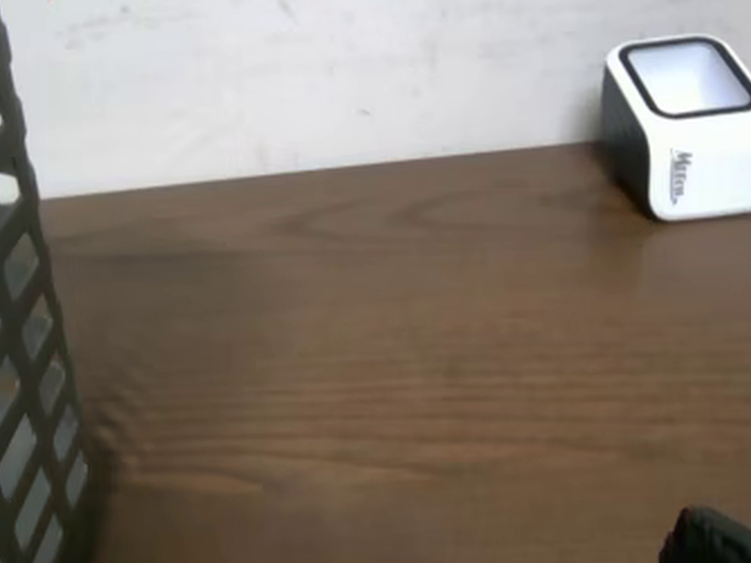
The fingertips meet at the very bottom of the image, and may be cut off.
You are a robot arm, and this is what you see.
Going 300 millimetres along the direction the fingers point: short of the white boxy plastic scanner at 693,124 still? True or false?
true

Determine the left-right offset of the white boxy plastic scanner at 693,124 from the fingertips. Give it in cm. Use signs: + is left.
-23.5

